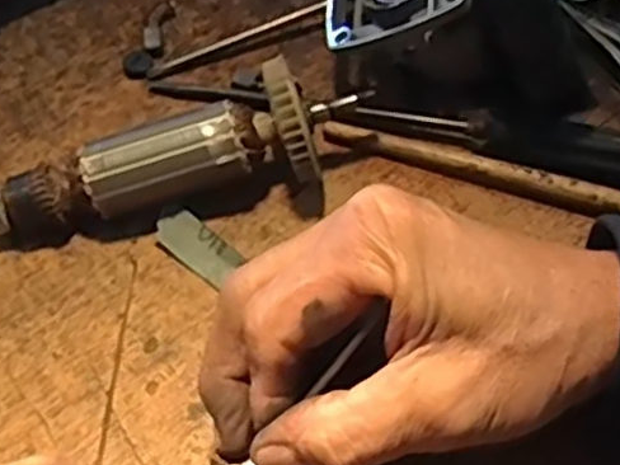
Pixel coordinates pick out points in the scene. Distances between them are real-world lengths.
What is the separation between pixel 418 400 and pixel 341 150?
0.522 feet

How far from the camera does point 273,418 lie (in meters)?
0.258

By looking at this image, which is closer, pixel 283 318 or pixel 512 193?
pixel 283 318

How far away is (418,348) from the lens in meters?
0.239

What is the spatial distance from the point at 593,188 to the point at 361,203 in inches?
5.38

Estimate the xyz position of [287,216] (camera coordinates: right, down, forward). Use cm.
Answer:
(-0.8, -0.7, 35.1)

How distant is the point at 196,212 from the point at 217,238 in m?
0.016

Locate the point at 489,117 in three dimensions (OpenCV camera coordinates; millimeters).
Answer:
(76, -49, 346)

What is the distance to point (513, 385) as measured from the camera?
23.5cm

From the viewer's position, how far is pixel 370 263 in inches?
9.27

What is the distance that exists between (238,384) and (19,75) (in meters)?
0.214

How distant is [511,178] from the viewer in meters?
0.343

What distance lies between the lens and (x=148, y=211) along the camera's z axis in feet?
1.138

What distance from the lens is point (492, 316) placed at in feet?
0.770

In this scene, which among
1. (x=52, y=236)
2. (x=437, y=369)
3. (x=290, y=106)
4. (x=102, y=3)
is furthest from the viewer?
(x=102, y=3)

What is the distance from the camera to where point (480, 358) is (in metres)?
0.234

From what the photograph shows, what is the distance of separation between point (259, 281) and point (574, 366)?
3.90 inches

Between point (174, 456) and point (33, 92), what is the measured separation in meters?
0.189

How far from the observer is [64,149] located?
1.246 feet

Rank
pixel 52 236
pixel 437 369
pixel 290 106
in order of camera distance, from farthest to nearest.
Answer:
pixel 52 236 > pixel 290 106 > pixel 437 369

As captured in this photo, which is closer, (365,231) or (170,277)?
(365,231)

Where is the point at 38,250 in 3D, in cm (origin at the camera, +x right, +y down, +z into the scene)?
(-10.7, 0.7, 35.2)

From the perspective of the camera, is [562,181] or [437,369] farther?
[562,181]
